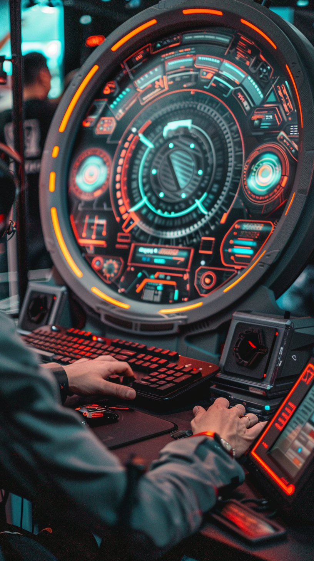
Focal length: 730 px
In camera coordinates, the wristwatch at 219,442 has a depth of 1.32 metres.
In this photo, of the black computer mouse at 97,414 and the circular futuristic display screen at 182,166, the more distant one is the circular futuristic display screen.
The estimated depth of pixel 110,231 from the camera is 2.23 metres.
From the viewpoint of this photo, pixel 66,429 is 1.13 metres away.
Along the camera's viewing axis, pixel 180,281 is 2.04 metres out.
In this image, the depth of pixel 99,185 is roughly 2.26 metres.
